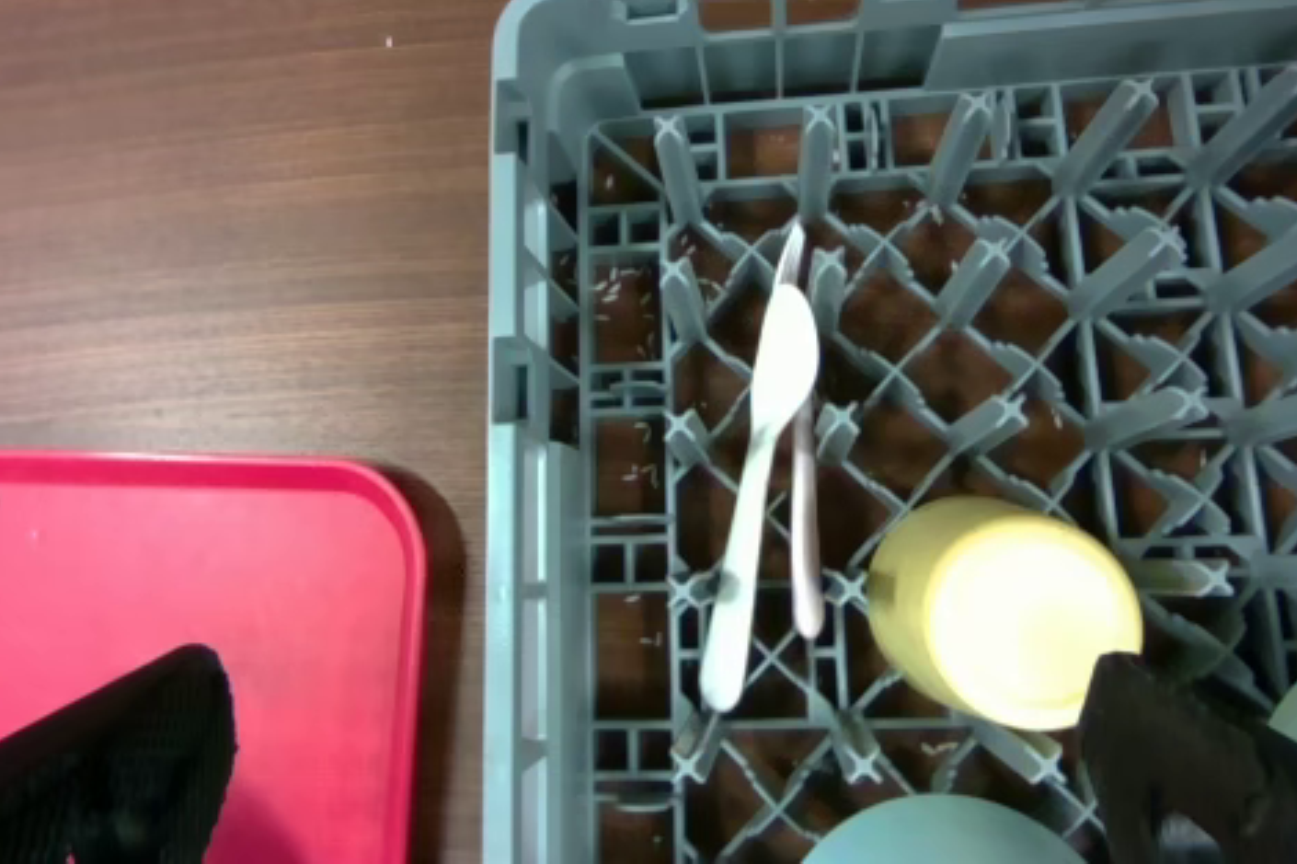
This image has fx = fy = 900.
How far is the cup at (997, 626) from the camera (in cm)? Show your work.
Physical span: about 5.6 cm
Endpoints: (969, 709), (1037, 514)
Span in pixels = sqrt((1037 - 969)^2 + (709 - 514)^2) = 207 px
Distance from the camera = focal length * physical span / span in pixels = 900 * 5.6 / 207 = 24.3 cm
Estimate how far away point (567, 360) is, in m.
0.372
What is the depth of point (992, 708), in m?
0.238
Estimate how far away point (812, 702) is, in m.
0.335
